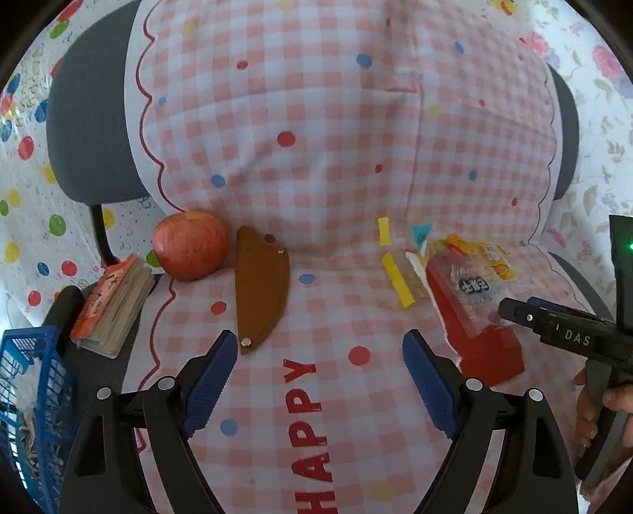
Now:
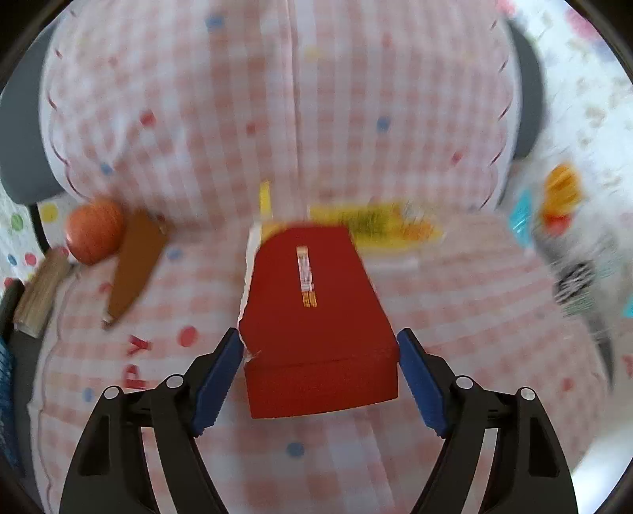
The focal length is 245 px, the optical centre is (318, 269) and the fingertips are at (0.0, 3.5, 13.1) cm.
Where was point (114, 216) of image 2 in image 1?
[223, 233]
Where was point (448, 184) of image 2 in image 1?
[507, 223]
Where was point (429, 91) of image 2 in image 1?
[504, 146]
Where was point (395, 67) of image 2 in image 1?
[485, 126]
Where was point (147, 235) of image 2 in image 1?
[269, 257]
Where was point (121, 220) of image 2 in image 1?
[226, 237]
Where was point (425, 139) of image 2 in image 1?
[496, 186]
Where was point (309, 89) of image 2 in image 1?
[428, 140]
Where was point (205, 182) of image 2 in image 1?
[333, 211]
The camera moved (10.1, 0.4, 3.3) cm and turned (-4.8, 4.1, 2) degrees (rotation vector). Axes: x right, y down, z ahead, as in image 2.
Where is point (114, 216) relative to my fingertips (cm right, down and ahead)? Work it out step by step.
Match in image 1: (223, 233)
Lens distortion: too large to triangulate
Depth by eye ≈ 18.7 cm
Right of the camera ≈ -21.6 cm
Down from the camera ≈ -5.6 cm
From the fingertips = (right, down, depth) - fingertips = (-21.6, -5.6, 18.7) - (0.0, 3.5, 13.1) = (-21.6, -9.1, 5.6) cm
Would the fingertips close on that exact spot? no
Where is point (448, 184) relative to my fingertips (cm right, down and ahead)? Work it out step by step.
Match in image 1: (507, 223)
Lens distortion: too large to triangulate
Depth by eye ≈ 27.2 cm
Right of the camera ≈ 16.9 cm
Down from the camera ≈ -11.1 cm
From the fingertips = (right, down, depth) - fingertips = (16.9, -11.1, 27.2) - (0.0, 3.5, 13.1) = (16.9, -14.6, 14.1) cm
Would the fingertips close on that exact spot? no
